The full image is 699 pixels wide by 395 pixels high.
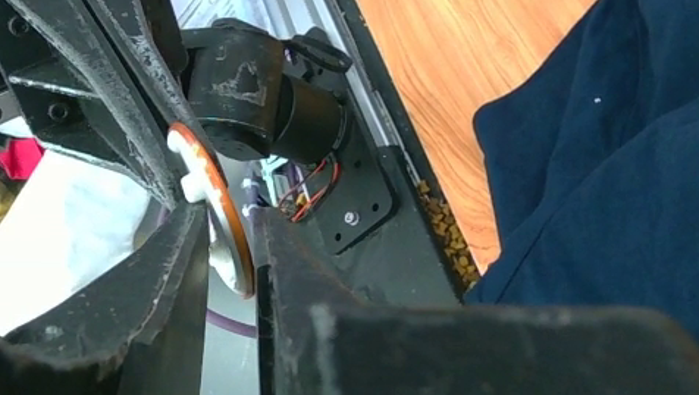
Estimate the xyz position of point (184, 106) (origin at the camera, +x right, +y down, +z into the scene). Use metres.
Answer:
(-0.041, -0.023, 0.152)

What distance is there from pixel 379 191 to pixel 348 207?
30 millimetres

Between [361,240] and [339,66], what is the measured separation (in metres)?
0.14

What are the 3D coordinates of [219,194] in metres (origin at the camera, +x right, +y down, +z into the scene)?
(-0.029, -0.001, 0.140)

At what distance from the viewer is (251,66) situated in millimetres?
408

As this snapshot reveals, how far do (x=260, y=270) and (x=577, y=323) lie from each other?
7.0 centimetres

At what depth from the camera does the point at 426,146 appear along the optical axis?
17.73 inches

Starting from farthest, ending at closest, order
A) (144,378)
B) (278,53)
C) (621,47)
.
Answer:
(278,53) > (621,47) > (144,378)

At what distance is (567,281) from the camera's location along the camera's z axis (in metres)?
0.30

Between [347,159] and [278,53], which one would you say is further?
[347,159]

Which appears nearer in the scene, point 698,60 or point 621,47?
point 698,60

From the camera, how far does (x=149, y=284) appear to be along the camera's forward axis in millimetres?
91

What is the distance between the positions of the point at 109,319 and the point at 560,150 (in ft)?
1.01

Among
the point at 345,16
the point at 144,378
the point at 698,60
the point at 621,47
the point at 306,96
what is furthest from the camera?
the point at 345,16

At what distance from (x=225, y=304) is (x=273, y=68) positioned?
244 millimetres

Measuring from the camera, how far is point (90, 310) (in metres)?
0.08

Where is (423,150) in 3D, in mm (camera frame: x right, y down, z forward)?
(50, -34, 452)

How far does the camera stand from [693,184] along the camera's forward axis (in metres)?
0.23

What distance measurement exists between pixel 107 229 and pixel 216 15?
0.874 feet

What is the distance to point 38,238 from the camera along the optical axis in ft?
2.07

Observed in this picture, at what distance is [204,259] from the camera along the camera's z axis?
0.416 feet

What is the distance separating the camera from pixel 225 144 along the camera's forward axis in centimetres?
42.9

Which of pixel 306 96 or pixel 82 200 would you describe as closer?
pixel 306 96
